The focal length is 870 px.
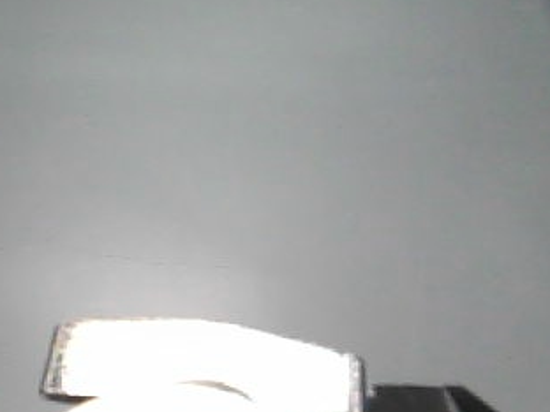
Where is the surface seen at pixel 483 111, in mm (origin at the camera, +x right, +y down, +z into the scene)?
(388, -177, 1706)

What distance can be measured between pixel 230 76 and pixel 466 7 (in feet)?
1.794

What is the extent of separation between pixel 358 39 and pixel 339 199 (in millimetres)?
416

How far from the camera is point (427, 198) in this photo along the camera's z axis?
1554 mm

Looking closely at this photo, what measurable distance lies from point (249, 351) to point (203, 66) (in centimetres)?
156.2

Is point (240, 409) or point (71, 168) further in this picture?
point (71, 168)

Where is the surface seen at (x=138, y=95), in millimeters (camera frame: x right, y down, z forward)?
(-257, -209, 1630)

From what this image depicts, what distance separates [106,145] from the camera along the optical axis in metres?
1.547

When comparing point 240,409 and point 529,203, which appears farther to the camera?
point 529,203

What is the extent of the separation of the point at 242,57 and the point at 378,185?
0.392 metres

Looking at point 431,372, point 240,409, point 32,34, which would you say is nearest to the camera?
point 240,409

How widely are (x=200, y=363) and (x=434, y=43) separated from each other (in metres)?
1.716

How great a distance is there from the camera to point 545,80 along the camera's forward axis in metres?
1.773

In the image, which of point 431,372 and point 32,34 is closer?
point 431,372

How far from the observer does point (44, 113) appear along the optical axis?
1575 mm

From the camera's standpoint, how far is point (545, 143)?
1.677 meters

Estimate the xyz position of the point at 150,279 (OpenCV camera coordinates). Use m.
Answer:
(-0.199, 0.118, 1.389)

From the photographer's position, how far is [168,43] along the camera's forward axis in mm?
1729

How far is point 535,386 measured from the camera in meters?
1.349

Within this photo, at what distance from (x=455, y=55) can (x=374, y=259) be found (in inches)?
21.48

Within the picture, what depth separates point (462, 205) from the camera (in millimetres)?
1554

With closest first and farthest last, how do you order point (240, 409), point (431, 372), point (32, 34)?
point (240, 409) → point (431, 372) → point (32, 34)

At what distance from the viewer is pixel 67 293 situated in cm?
135.9
